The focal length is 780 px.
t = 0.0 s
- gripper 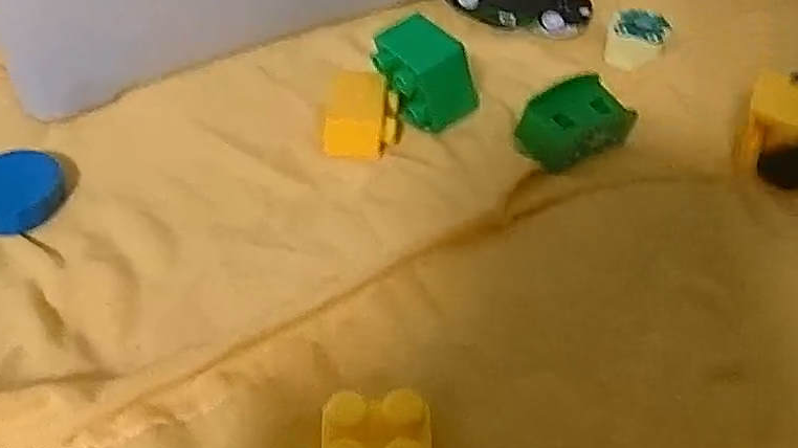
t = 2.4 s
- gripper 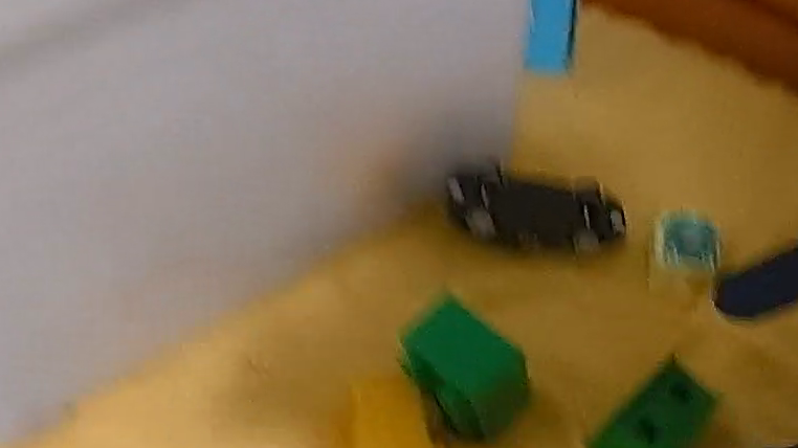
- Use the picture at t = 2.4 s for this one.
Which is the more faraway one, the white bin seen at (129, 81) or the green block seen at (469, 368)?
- The green block
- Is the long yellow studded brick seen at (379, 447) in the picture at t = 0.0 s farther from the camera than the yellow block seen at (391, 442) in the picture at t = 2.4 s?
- No
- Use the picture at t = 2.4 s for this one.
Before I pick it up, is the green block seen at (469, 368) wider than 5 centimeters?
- No
